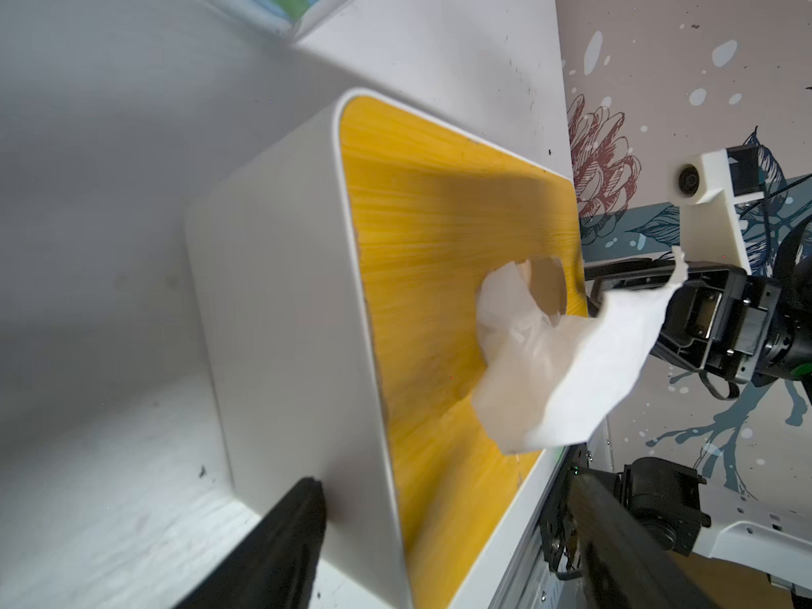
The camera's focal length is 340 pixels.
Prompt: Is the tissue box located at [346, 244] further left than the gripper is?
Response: Yes

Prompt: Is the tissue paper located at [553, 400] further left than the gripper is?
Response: No

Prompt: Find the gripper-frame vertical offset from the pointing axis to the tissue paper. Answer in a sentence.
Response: In the gripper's own frame, the tissue paper's up/down displacement from the approach line is 0.023 meters up.

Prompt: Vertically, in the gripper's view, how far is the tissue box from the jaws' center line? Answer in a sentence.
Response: In the gripper frame, the vertical correction needed to align with the tissue box is 0.064 meters up.

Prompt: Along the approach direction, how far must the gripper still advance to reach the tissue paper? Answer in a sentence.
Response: Projected onto the approach axis, the distance from the fingertips to the tissue paper comes to 0.008 meters.

